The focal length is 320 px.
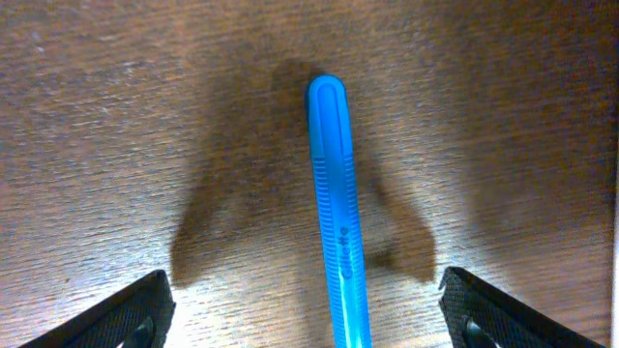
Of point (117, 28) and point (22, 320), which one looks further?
point (22, 320)

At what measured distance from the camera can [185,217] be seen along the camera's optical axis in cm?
9.6

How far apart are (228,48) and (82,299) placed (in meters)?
0.09

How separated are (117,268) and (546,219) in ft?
0.45

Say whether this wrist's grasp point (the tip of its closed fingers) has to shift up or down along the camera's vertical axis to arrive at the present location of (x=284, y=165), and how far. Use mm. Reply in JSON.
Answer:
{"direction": "up", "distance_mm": 36}

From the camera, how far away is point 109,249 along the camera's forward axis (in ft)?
0.32

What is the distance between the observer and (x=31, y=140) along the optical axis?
0.09 m

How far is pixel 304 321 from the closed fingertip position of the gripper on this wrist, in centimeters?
2.0

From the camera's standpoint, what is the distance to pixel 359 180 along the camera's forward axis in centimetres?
9.4

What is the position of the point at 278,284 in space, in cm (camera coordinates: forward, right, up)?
(10.3, -1.1, -3.6)

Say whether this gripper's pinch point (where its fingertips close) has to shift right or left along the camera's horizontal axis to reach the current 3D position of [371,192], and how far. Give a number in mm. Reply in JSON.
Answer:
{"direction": "right", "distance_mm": 20}

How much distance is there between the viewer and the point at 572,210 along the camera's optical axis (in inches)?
3.85

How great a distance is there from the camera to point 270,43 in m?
0.08

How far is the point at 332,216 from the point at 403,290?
0.145 feet

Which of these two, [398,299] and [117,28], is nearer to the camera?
[117,28]

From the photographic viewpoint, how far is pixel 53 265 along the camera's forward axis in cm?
9.9

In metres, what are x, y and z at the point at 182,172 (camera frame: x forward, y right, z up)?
(0.092, -0.038, 0.000)

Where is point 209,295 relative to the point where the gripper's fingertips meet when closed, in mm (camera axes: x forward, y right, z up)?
(8, -32, -6)

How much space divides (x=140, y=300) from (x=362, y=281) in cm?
5.8

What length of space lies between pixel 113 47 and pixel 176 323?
88mm

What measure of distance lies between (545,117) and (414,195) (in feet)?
0.14

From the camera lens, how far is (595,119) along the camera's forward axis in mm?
90

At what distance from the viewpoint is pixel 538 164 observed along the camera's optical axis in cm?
9.3

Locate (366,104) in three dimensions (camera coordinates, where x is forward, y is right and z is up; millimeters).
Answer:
(88, 16, 19)

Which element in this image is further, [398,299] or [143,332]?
[398,299]
